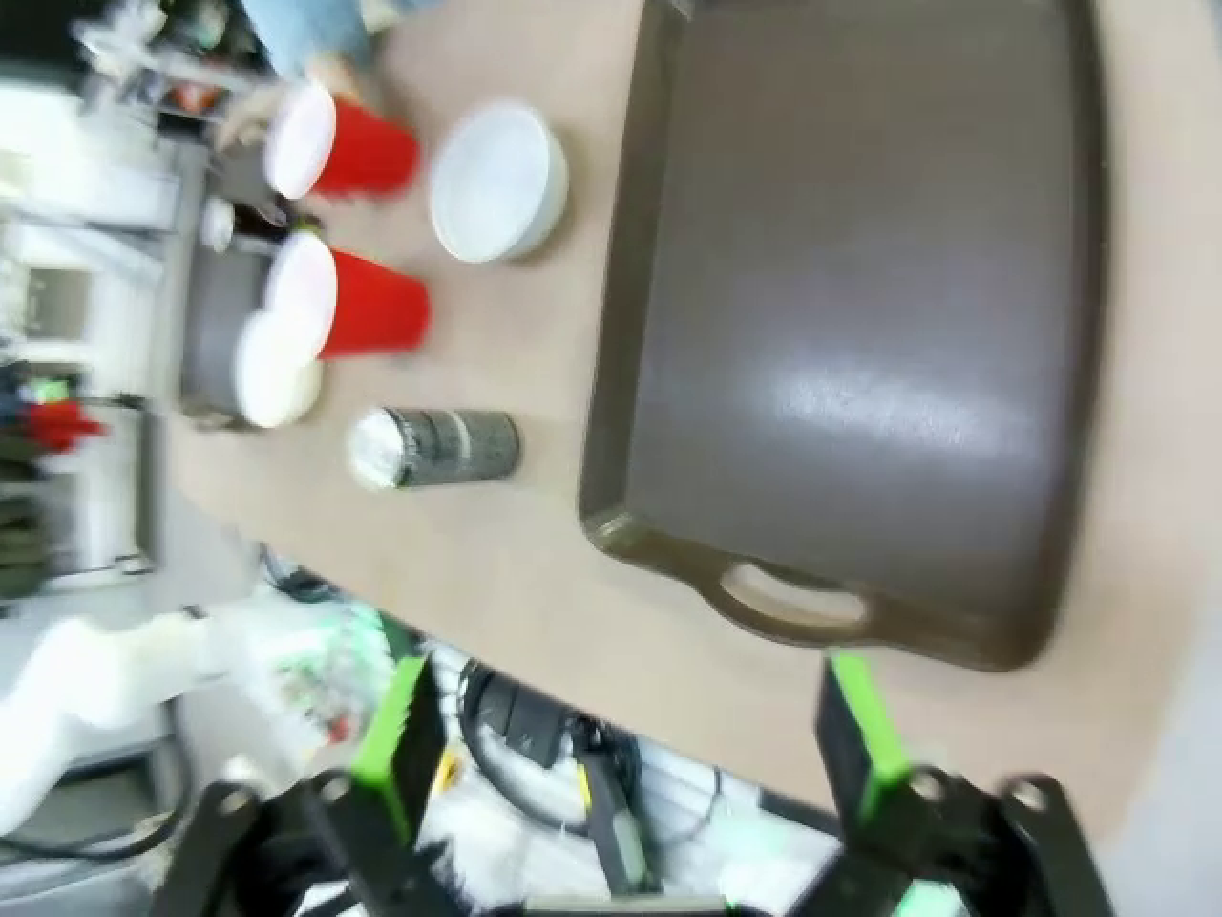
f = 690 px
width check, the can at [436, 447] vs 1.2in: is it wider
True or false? True.
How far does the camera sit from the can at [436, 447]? 42.9cm.
